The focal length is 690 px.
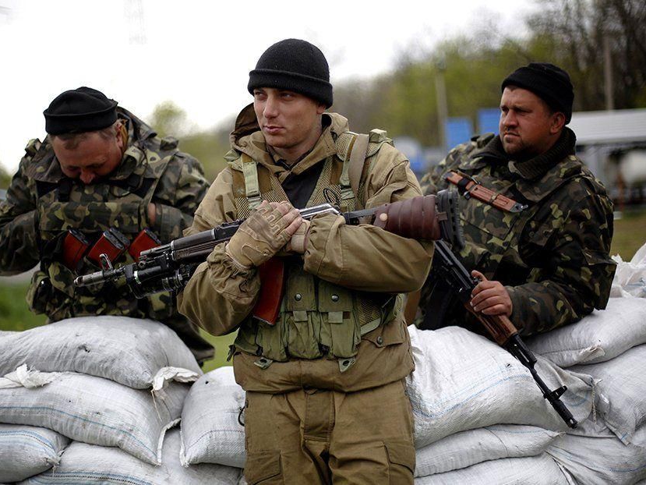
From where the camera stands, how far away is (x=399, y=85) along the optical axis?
49.8m

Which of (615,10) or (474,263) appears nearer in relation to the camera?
(474,263)

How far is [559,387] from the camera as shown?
3.29 metres

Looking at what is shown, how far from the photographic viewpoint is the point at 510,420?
10.8ft

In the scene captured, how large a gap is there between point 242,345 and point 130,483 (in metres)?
0.80

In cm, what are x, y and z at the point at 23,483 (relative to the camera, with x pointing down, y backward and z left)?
(106, -301, 132)

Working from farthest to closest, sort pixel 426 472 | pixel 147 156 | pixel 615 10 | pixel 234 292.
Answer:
pixel 615 10
pixel 147 156
pixel 426 472
pixel 234 292

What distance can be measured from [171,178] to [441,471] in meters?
2.02

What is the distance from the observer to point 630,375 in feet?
11.4

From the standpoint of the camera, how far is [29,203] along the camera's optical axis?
12.3 ft

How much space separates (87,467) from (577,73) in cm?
993

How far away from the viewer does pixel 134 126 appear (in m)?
3.86

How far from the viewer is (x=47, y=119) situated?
3.36 m

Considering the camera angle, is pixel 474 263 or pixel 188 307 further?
pixel 474 263

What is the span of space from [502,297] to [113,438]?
190 cm

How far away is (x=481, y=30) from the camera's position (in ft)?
81.9

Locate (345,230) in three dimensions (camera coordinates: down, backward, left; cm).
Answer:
(-4, -248, -8)

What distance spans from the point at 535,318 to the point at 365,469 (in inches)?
51.7

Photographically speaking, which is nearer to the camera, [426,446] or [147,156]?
[426,446]

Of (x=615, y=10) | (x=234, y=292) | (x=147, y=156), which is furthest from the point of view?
(x=615, y=10)

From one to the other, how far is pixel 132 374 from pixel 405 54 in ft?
157

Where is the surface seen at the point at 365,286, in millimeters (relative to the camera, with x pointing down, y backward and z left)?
(160, -2507, -153)

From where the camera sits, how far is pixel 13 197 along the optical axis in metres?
3.75
